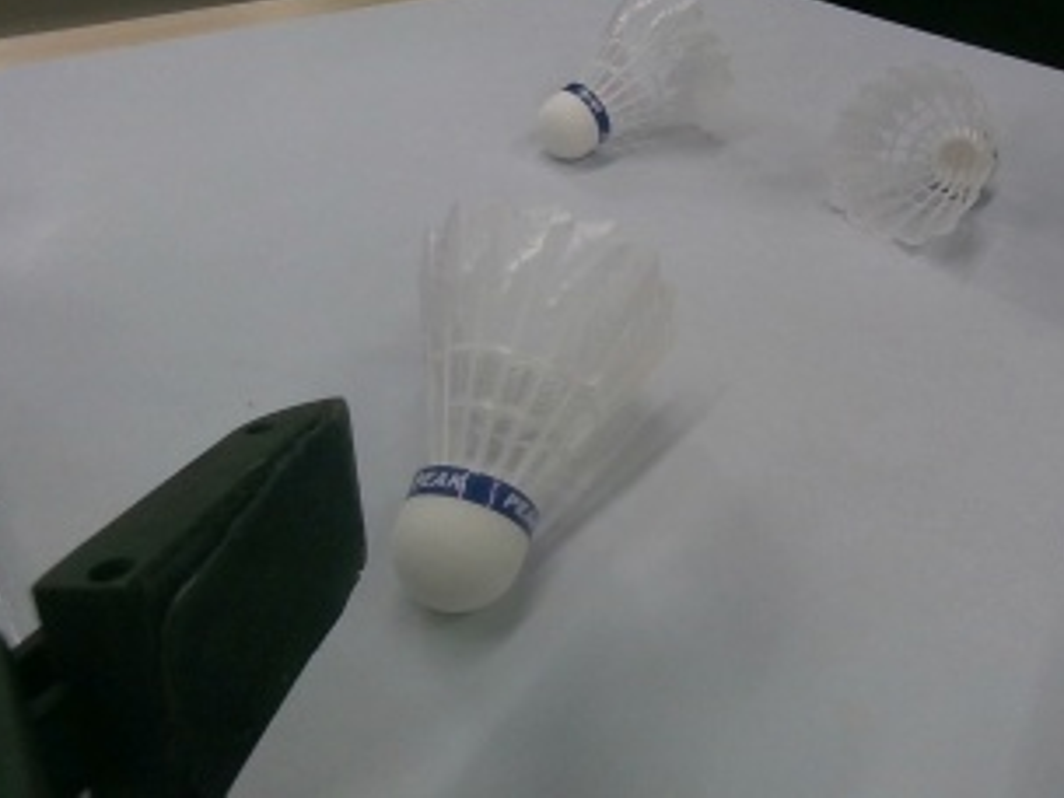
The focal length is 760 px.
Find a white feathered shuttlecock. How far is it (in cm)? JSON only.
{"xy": [890, 183], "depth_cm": 31.8}
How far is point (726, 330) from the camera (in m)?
0.234
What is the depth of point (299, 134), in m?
0.298
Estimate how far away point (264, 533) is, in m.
0.068
